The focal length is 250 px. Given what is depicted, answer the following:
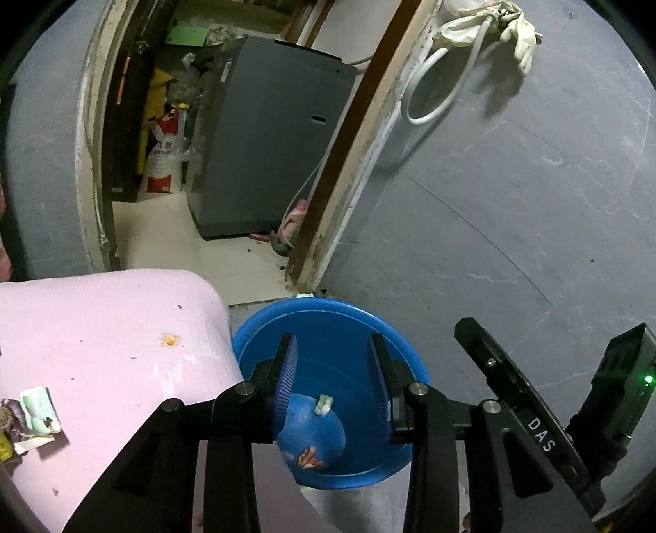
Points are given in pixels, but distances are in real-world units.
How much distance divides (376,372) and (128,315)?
0.601ft

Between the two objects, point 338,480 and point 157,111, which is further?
point 157,111

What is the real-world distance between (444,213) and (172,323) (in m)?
0.653

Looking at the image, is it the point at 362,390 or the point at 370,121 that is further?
the point at 370,121

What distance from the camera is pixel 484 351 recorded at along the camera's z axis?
0.430 ft

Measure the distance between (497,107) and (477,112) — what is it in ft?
0.199

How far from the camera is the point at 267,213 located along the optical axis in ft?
3.538

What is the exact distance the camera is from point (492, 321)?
0.521 metres

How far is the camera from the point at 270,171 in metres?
0.935

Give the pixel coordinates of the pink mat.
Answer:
(102, 328)

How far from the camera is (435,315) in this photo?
25.99 inches

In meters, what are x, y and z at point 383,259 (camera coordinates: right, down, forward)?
(0.178, -0.052, 0.803)

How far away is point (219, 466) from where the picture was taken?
0.045 metres

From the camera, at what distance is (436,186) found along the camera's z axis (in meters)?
0.618

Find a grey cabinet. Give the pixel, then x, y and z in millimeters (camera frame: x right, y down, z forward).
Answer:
(270, 143), at (-224, -503, 845)

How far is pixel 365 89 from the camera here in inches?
23.08

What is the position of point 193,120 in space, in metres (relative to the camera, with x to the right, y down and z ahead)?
(-0.750, -0.855, 1.042)

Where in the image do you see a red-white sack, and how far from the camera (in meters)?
(163, 160), 1.040 meters

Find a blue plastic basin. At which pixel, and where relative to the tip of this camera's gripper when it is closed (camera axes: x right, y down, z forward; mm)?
[359,314], offset (47, 25, 254)

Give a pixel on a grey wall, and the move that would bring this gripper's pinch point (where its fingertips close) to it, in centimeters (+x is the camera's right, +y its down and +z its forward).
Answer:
[512, 204], offset (42.6, -20.0, 32.4)

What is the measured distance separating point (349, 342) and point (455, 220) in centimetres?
43.1

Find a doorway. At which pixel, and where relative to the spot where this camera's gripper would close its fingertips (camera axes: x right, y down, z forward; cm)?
(172, 229), offset (-72.0, -24.8, 84.9)

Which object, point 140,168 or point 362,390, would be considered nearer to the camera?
point 362,390
